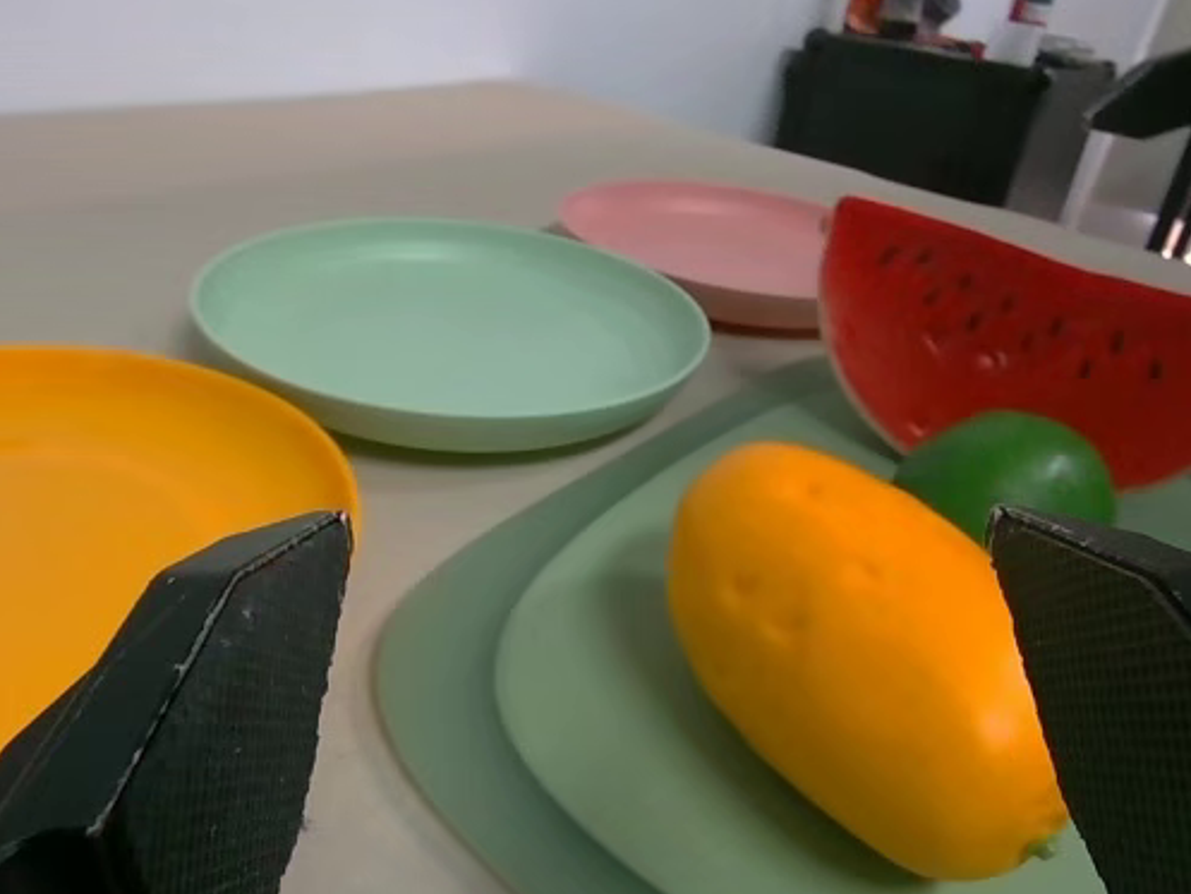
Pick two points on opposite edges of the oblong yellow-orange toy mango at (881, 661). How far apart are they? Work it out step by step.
True size ≈ 8.8 cm
Edge pixels: (699, 479), (1053, 834)
Size in pixels = √((1053 - 699)² + (834 - 479)²) = 501 px
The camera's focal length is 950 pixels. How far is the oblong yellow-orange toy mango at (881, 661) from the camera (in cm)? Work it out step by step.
Depth = focal length · true size / size in pixels = 950 · 8.8 / 501 = 16.7 cm
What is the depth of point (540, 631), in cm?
21.4
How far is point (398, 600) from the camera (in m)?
0.223
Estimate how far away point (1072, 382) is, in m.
0.268
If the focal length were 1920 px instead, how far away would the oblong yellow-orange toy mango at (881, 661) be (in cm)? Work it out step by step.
Depth = focal length · true size / size in pixels = 1920 · 8.8 / 501 = 33.7 cm
